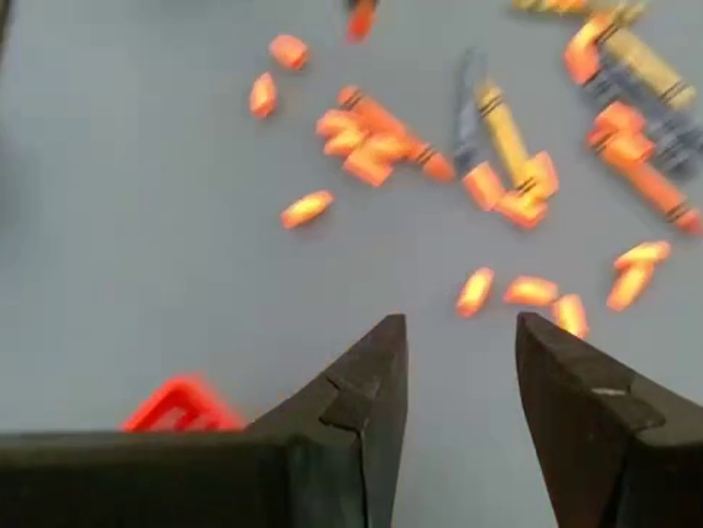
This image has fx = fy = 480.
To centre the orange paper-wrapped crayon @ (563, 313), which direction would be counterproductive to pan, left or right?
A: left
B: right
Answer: A
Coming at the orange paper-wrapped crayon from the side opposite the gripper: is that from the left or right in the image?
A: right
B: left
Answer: A
